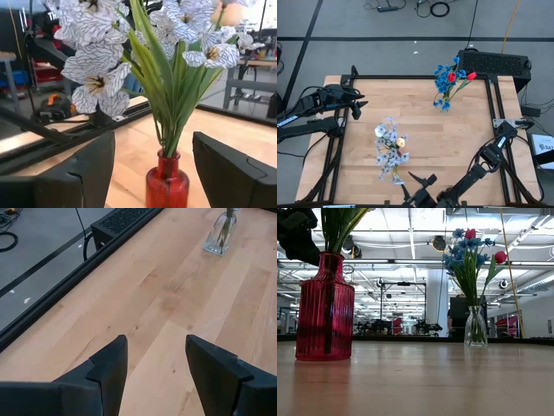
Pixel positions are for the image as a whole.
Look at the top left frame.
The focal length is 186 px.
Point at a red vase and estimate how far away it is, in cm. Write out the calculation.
Pixel: (167, 185)
Edge pixels: (146, 178), (188, 178)
Size in pixels = 188 - 146 = 42 px
Real size: about 5.8 cm
Depth = focal length * real size / size in pixels = 186 * 5.8 / 42 = 25.7 cm
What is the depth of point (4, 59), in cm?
164.5
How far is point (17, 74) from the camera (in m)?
2.942
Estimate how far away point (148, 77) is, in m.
0.189
